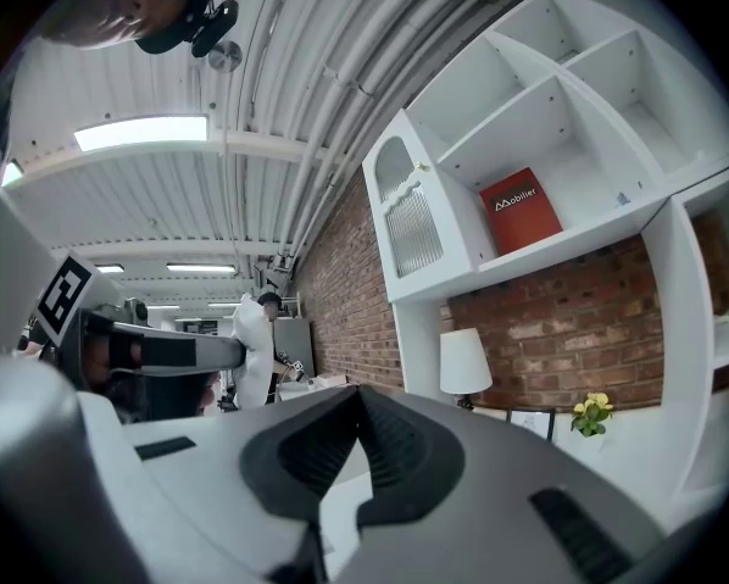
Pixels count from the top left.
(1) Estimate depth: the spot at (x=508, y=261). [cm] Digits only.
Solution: 31.2
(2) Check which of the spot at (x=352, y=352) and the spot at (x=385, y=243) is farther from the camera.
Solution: spot at (x=352, y=352)
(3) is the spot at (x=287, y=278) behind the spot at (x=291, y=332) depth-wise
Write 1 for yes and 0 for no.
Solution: 1
